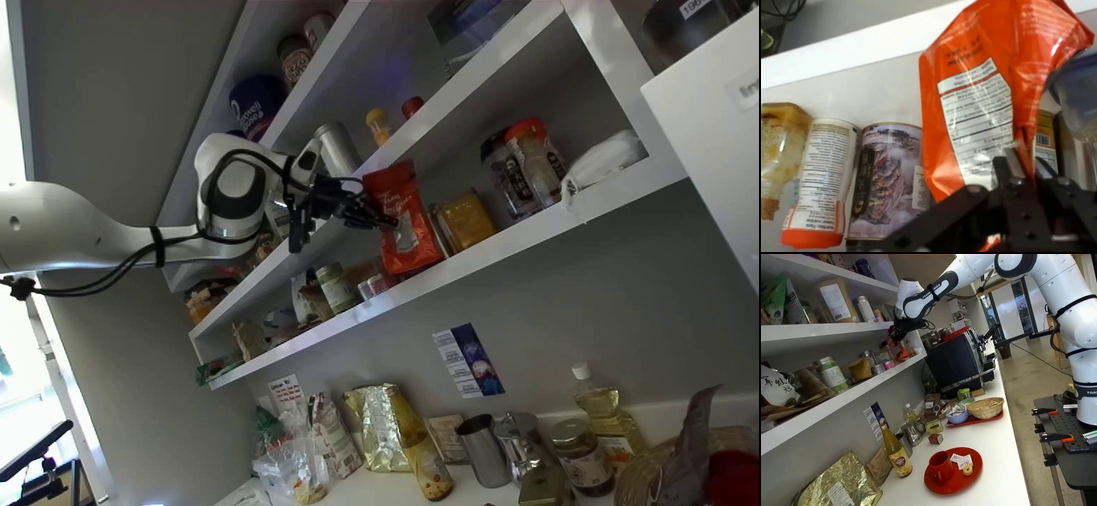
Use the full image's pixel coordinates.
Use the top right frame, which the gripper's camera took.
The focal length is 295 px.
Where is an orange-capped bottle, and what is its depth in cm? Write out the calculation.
Location: (822, 181)
Opposite edges: (810, 248), (833, 119)
Size in pixels = √((833 − 810)² + (248 − 119)²) = 131 px
Real size ≈ 14.2 cm
Depth = focal length × real size / size in pixels = 295 × 14.2 / 131 = 32.0 cm
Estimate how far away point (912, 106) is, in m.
0.32
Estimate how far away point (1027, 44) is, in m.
0.14
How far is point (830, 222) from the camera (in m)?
0.32
